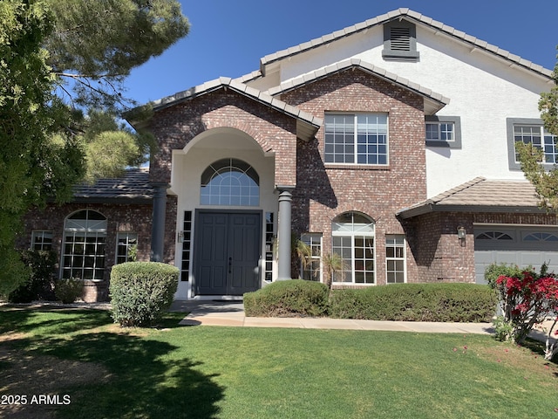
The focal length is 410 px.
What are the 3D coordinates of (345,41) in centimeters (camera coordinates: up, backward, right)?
(618, -1503, 246)

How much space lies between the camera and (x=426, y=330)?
28.6 ft

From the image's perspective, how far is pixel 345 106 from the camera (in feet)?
43.9

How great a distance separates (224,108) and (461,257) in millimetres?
7885

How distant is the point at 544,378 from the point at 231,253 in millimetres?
9328

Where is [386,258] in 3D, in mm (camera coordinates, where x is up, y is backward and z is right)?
(-1561, -12922, 3411)

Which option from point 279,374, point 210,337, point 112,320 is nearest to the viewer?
point 279,374

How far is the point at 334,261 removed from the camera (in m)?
12.1

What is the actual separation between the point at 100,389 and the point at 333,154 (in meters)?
10.2

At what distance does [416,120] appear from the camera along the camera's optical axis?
13.5 m

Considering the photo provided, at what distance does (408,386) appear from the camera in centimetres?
513

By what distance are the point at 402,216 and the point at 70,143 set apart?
9.79 m

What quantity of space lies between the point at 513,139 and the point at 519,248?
4.35m

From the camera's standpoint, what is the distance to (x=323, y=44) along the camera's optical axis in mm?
14883

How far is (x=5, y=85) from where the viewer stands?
3.71m

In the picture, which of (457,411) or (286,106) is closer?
(457,411)

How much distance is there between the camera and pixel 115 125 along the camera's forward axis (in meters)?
9.43

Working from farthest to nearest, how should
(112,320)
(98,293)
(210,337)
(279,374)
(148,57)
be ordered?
(98,293) → (148,57) → (112,320) → (210,337) → (279,374)

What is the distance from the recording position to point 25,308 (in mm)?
10133

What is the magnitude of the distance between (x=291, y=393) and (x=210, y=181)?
9.89 m

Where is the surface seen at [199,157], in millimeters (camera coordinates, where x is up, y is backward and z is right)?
(1755, -13797, -2698)

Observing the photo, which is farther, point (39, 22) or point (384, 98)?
point (384, 98)
